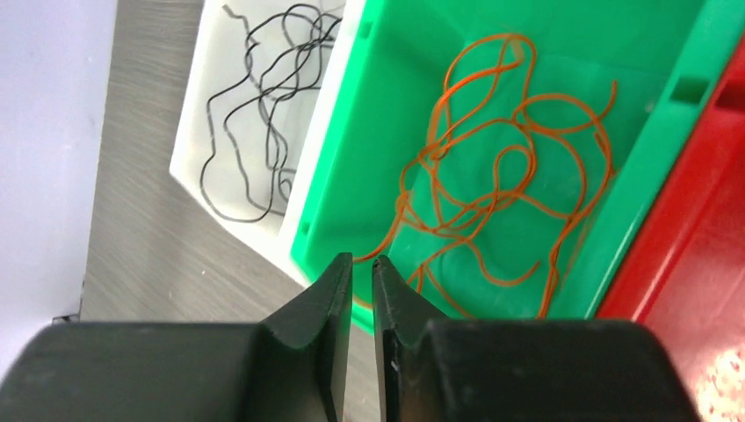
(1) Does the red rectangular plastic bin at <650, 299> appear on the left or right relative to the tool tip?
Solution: The red rectangular plastic bin at <650, 299>? right.
